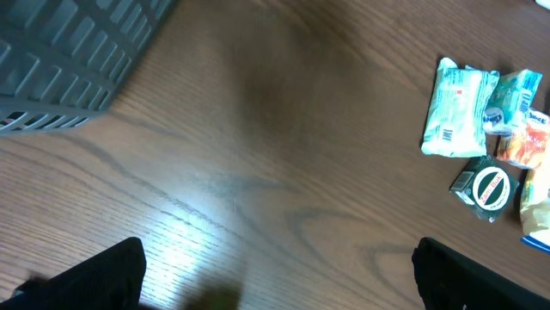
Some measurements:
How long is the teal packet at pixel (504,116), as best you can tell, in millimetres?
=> 78 millimetres
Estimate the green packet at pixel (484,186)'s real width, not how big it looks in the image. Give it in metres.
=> 0.068 metres
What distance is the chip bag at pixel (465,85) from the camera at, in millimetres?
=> 338 millimetres
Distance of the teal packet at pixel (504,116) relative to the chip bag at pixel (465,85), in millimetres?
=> 60 millimetres
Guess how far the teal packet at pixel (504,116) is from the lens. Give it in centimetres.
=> 33.4 centimetres
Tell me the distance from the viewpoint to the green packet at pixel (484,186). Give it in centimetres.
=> 35.5 centimetres
